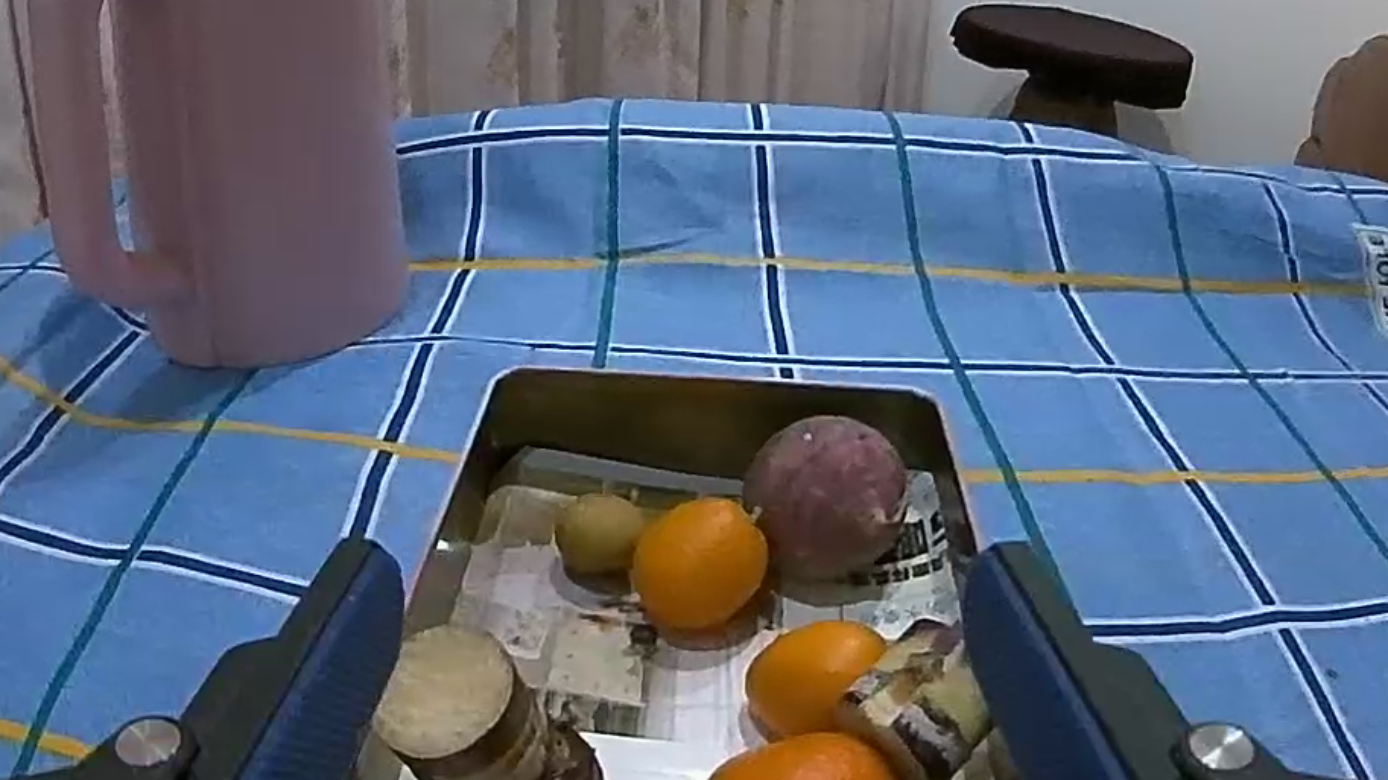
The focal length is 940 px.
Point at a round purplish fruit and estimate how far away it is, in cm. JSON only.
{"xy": [829, 496], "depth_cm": 26.6}
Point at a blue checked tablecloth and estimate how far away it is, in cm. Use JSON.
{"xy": [1201, 326], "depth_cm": 43.7}
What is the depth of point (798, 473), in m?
0.270
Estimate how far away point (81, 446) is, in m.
0.324
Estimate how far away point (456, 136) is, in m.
0.518
